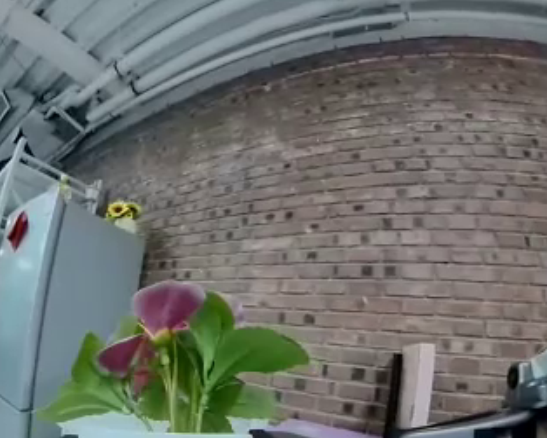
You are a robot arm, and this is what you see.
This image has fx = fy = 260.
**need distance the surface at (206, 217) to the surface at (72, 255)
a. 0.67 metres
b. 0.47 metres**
a

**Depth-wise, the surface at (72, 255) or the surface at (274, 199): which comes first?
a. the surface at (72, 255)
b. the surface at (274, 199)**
a

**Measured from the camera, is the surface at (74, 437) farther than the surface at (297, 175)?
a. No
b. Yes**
a

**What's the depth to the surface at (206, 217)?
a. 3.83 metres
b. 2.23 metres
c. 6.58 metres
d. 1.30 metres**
d

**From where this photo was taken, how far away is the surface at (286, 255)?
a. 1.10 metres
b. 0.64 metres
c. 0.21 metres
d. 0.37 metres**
a

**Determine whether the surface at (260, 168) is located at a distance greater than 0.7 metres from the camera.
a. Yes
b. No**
a

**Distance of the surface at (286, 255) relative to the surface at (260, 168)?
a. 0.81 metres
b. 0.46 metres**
b

